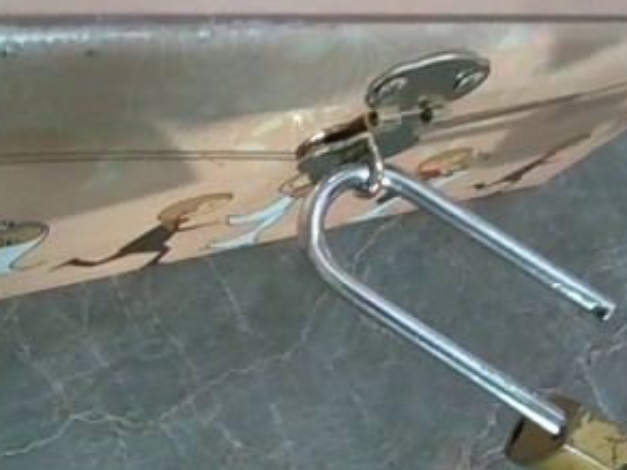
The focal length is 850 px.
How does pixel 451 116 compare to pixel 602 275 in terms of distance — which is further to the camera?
pixel 602 275

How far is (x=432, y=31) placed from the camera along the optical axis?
0.11 metres

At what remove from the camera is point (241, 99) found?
108mm

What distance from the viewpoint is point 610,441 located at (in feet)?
0.41

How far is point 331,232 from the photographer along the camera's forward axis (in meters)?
0.20

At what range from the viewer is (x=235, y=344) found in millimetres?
176

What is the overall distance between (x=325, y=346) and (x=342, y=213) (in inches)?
1.22

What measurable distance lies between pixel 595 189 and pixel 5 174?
0.20 metres

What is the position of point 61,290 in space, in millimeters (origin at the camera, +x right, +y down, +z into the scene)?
(-47, 11, 164)

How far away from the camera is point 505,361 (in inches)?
8.34

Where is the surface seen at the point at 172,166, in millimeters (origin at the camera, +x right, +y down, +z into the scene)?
(-20, -10, 123)

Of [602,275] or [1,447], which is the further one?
[602,275]

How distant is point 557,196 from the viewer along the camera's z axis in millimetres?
248

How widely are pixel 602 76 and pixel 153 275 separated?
97 millimetres

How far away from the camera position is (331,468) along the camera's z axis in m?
0.18

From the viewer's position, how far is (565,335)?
22.7 cm

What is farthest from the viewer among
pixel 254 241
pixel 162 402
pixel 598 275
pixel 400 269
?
pixel 598 275

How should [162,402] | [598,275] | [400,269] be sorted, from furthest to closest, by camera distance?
1. [598,275]
2. [400,269]
3. [162,402]

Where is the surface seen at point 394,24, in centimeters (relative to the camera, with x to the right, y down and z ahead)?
(1.0, -2.7, 10.7)

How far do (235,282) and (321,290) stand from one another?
21mm

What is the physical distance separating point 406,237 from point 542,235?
0.161ft

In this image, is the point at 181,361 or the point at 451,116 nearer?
the point at 451,116

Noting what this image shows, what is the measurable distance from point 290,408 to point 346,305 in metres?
0.03
